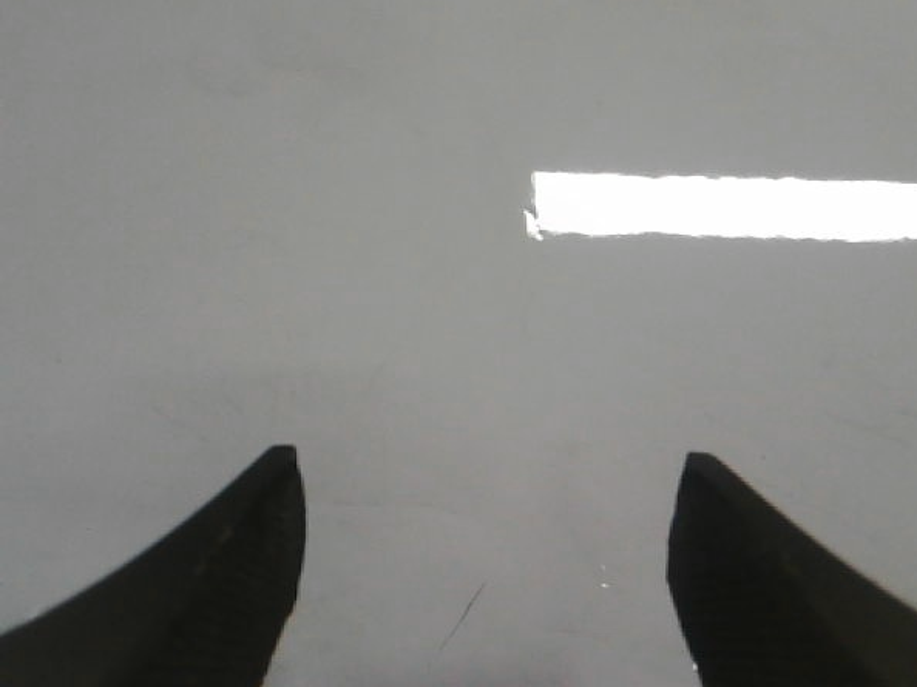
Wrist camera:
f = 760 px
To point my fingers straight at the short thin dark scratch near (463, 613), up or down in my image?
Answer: down
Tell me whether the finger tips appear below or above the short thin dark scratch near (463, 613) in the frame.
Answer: above
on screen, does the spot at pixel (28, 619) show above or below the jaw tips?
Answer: below
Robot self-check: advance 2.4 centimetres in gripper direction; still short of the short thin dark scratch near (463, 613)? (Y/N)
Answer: Y
